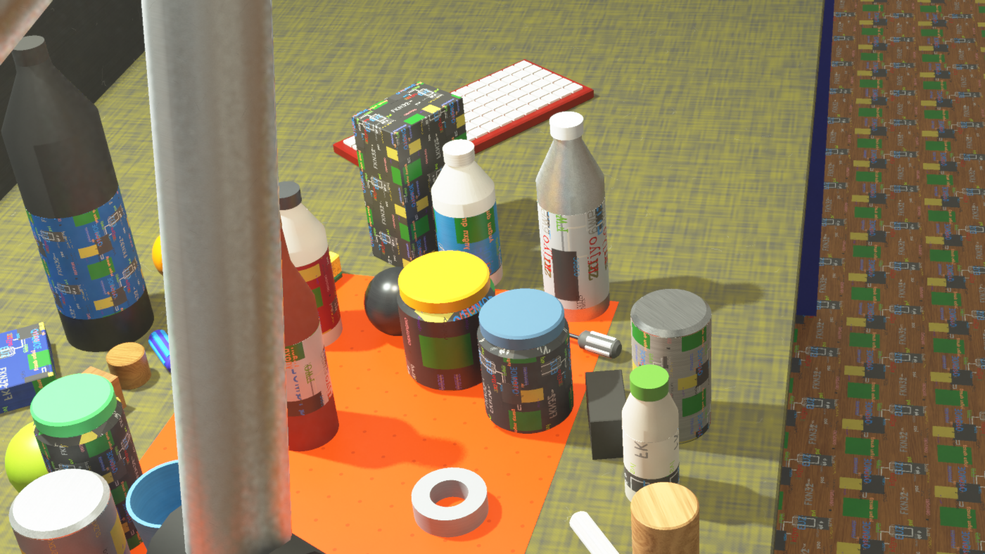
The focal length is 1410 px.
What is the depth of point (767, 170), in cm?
155.8
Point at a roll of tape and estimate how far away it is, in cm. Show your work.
Position in the image: (453, 515)
Edge pixels: (413, 506), (487, 498)
Apparent size = sqrt((487 - 413)**2 + (506 - 498)**2) = 74 px
True size ~ 6.0 cm
Distance = focal length * true size / apparent size = 1410 * 6.0 / 74 = 114.3 cm
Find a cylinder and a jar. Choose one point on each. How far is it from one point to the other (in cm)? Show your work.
Cylinder: pixel (129, 365), depth ~ 130.9 cm
Jar: pixel (443, 318), depth ~ 123.1 cm
Gap in the image plane ~ 29.9 cm
Depth gap = 130.9 - 123.1 = 7.8 cm
Total distance = sqrt(gap in the image plane**2 + depth gap**2) = sqrt(29.9**2 + 7.8**2) = 30.9 cm
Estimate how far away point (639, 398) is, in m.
1.08
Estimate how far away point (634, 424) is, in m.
1.09
